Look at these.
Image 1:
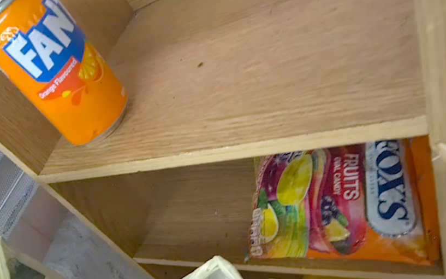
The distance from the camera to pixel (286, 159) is 369 millimeters.
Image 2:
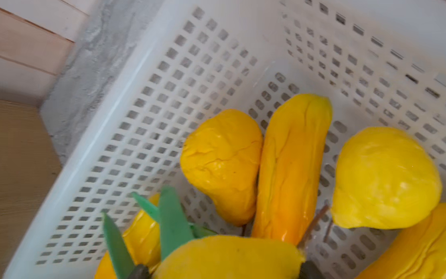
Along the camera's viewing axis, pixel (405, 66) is 125 millimeters out.
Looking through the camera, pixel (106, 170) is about 225 millimeters away.
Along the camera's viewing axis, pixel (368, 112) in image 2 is 186 millimeters out.
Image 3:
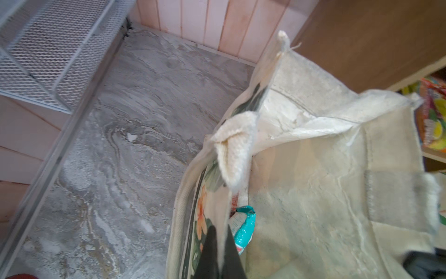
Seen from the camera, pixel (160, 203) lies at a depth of 324 millimeters.
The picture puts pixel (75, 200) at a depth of 299 millimeters.
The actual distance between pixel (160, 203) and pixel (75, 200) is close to 157 millimeters.
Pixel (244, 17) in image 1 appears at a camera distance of 325 millimeters.
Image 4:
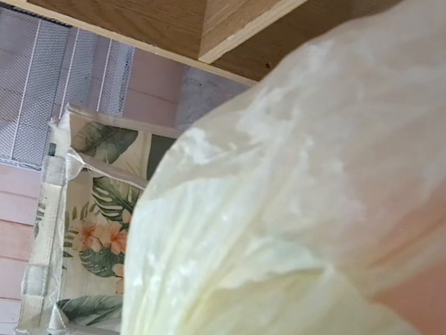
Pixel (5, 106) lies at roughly 581 millimeters from the camera.
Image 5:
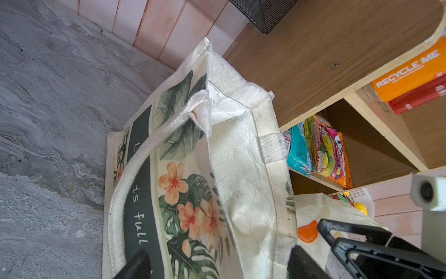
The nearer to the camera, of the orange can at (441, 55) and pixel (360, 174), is the orange can at (441, 55).
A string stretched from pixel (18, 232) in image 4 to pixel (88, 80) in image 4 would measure 317 millimeters.
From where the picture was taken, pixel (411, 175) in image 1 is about 309 millimeters away.
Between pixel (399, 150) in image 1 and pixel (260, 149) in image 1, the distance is 158 millimeters.
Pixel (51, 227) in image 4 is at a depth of 504 millimeters.
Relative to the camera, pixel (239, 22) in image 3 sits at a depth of 425 millimeters.
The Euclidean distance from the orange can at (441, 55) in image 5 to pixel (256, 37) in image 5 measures 273 millimeters.
